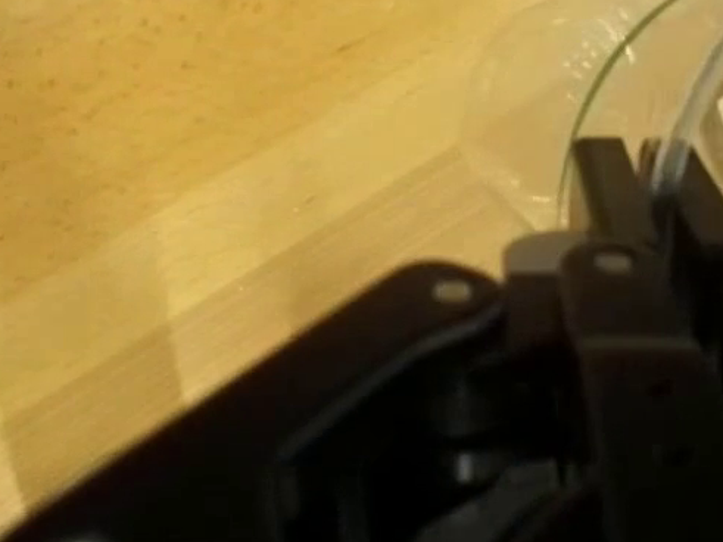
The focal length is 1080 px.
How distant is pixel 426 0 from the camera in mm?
439

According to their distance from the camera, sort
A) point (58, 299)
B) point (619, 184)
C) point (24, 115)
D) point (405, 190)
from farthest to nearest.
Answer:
point (405, 190)
point (58, 299)
point (24, 115)
point (619, 184)

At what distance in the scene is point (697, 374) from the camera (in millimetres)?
98

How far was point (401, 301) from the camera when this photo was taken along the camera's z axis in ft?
0.389

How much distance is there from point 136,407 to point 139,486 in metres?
0.372

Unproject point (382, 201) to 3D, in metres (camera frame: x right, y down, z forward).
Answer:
(0.009, -0.030, 0.464)

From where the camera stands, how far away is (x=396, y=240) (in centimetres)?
47.2

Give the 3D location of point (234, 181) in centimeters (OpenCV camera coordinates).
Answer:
(-5.0, -3.6, 43.9)

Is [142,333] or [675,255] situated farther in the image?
[142,333]

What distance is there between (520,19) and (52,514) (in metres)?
0.395

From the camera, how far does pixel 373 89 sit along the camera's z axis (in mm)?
444

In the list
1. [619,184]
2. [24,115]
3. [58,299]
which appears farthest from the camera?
[58,299]

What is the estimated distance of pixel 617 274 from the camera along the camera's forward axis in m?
0.124

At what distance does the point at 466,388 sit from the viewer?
120mm

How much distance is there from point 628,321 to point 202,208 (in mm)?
338

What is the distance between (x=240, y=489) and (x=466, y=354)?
3.3 centimetres

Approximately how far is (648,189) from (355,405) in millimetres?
75

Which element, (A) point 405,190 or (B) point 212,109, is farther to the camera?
(A) point 405,190

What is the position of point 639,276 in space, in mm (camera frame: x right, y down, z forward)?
(32, 1, 123)

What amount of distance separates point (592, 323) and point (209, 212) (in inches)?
13.38

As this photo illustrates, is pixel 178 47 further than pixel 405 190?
No

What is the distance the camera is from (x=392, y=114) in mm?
451

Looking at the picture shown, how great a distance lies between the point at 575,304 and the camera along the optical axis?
4.63 inches
